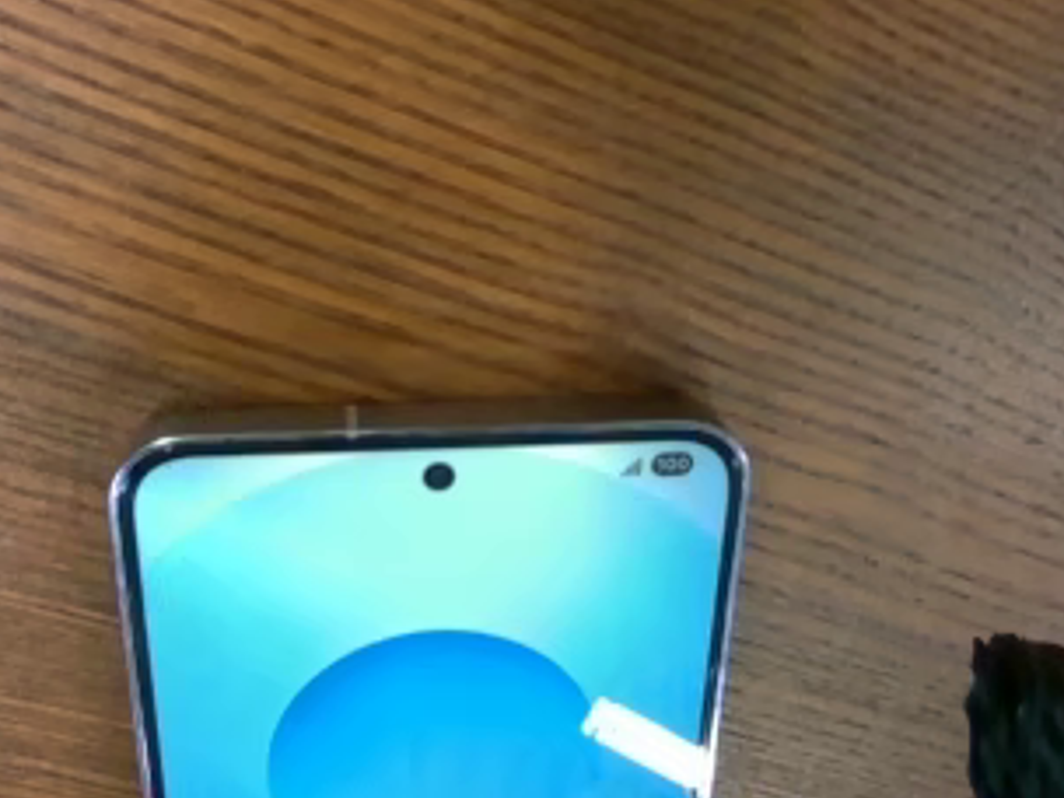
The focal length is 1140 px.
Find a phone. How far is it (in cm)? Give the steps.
Location: (421, 582)
Edge pixels: (131, 663), (722, 663)
Size in the image = 722 − 131 = 591 px
Actual size ≈ 7.0 cm
Depth = focal length × actual size ÷ size in the image = 1140 × 7.0 ÷ 591 = 13.5 cm
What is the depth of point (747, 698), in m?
0.150
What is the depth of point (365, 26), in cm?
11.4
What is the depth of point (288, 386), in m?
0.127
